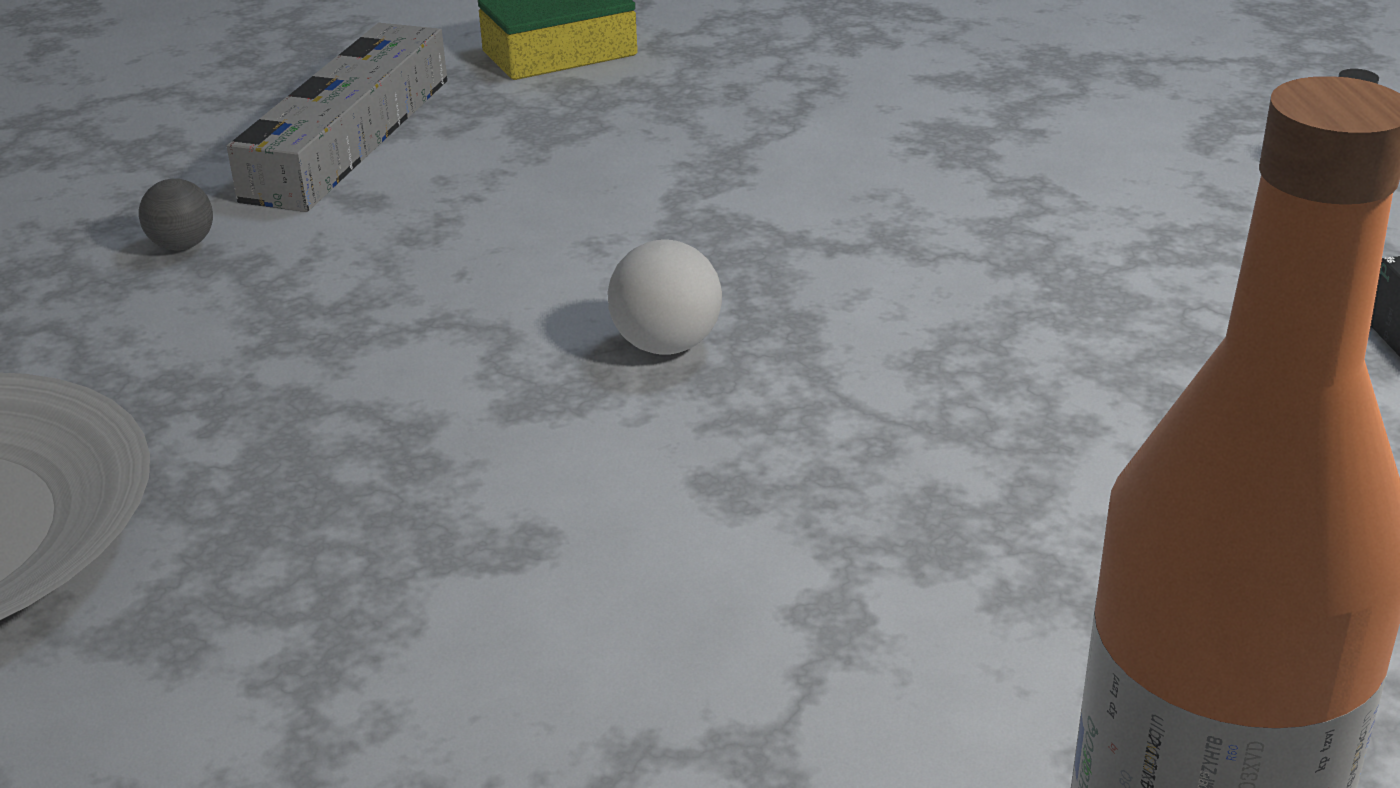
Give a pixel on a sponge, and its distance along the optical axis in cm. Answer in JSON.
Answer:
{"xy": [556, 34], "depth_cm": 115.1}

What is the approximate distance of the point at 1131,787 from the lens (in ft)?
1.512

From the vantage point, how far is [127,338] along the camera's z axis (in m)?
0.890

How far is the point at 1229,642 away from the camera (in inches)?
16.46

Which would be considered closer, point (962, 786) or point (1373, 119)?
point (1373, 119)

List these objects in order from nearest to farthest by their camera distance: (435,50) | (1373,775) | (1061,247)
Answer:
(1373,775) → (1061,247) → (435,50)

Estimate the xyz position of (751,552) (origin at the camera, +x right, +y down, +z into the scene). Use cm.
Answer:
(2.2, 6.7, 73.1)

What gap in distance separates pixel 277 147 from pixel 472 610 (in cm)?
39.5

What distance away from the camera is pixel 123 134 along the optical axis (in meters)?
1.100

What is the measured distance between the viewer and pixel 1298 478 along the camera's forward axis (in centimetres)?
40.4

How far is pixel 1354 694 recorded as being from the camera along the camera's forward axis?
0.430m

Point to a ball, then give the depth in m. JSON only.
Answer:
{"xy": [175, 214], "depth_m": 0.942}

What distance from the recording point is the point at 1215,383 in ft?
1.358

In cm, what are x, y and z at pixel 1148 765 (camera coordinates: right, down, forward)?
(11.8, 9.8, 45.2)

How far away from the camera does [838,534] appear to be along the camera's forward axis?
2.426 feet

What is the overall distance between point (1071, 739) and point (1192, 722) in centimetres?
20.4

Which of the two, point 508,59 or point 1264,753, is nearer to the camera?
point 1264,753
